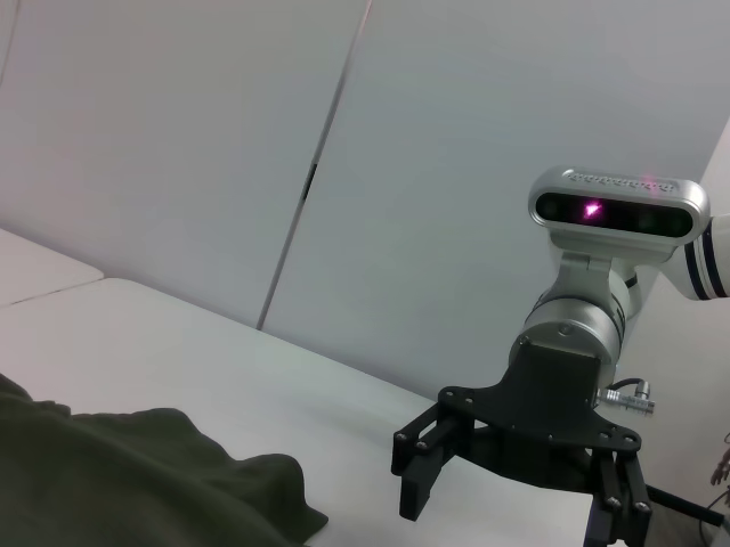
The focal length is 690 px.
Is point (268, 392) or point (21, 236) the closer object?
point (268, 392)

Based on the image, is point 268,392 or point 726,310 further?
point 726,310

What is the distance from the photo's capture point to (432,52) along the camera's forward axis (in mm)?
701

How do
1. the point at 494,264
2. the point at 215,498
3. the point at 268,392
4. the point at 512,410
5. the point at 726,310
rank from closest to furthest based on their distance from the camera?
the point at 512,410
the point at 215,498
the point at 268,392
the point at 494,264
the point at 726,310

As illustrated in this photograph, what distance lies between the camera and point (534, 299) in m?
0.723

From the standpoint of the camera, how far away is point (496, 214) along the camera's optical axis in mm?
717

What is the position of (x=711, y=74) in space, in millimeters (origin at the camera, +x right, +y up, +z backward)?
(333, 192, -660)

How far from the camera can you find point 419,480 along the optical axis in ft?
0.980

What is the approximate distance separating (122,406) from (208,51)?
0.401 m

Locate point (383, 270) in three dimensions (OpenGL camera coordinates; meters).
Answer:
(0.029, 0.007, -0.747)

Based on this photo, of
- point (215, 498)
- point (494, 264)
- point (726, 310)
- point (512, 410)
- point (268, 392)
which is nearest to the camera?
point (512, 410)

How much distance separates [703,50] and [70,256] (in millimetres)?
693

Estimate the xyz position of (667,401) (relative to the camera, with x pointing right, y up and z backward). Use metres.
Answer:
(0.736, -0.295, -1.663)

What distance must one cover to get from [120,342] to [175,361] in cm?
5.0

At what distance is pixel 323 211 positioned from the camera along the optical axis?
747mm

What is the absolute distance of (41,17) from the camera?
750 mm

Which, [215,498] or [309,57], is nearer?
[215,498]

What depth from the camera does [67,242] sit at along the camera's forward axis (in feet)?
2.611

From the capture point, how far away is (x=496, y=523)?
1.741 ft

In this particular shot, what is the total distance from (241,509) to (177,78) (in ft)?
1.656

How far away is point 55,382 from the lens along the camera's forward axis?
506 millimetres

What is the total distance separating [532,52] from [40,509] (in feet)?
1.898

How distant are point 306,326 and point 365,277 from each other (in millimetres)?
88
